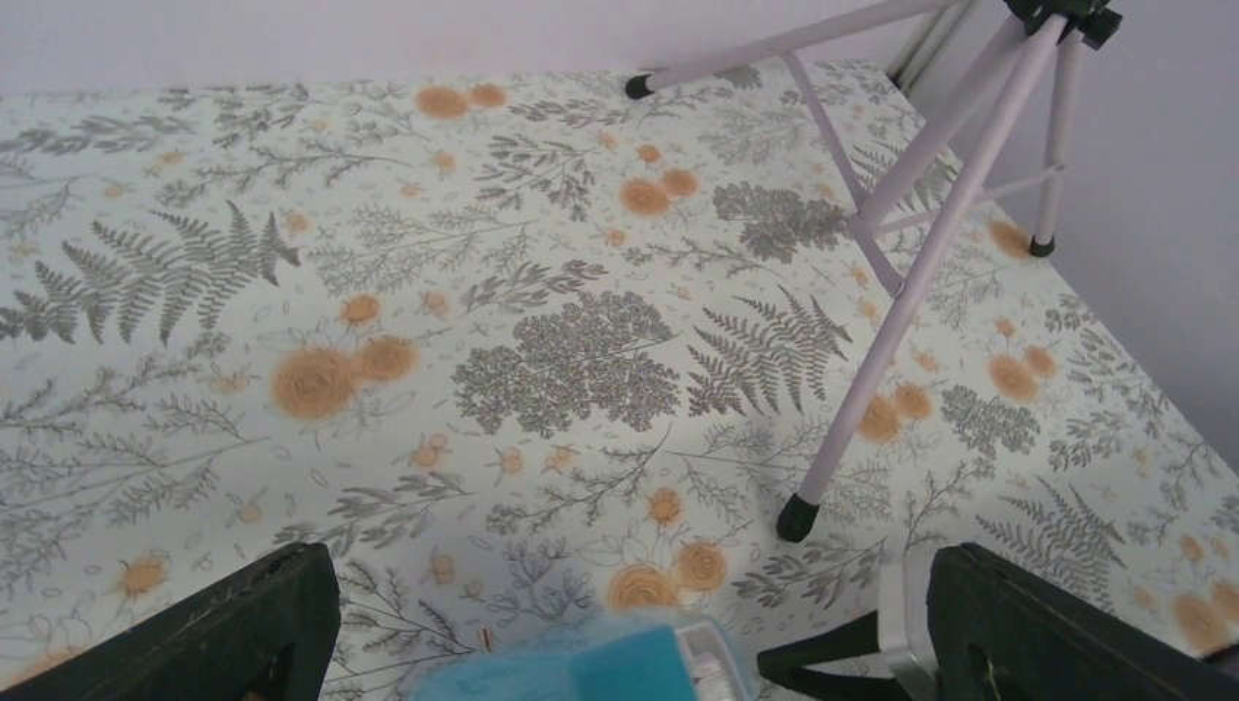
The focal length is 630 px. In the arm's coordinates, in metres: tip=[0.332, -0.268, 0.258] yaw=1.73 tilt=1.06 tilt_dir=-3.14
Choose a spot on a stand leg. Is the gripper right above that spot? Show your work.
Stand leg: pixel (798, 514)
Spot straight below the gripper: below the picture
Offset right in the picture ≈ 0.158 m
Offset up in the picture ≈ 0.102 m
Picture right, in the arm's axes = (cos(yaw), sin(yaw)) = (cos(1.73), sin(1.73)) = (-0.159, 0.987)
Picture up, in the arm's axes = (-sin(yaw), cos(yaw)) = (-0.987, -0.159)
Move = offset right * picture right + offset up * picture up = 0.158 * (-0.159, 0.987) + 0.102 * (-0.987, -0.159) = (-0.126, 0.140) m
New position = tip + move = (0.332, -0.268) + (-0.126, 0.140) = (0.206, -0.128) m
Distance to move = sqrt((-0.126)^2 + 0.140^2) = 0.188 m
Lined up (within 0.02 m)? 0.188 >= 0.02, so no
